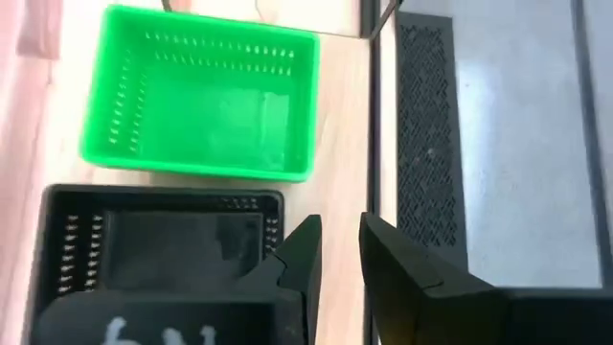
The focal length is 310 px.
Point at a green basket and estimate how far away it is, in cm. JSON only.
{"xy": [203, 106], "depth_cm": 26.7}
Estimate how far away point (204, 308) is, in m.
0.03
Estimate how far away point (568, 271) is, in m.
1.28
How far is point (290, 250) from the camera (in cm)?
7.6
